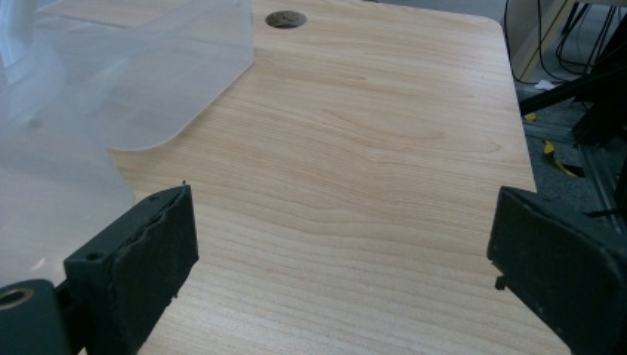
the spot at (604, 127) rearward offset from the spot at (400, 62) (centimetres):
86
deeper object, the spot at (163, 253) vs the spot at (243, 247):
spot at (243, 247)
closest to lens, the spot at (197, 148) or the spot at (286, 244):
spot at (286, 244)
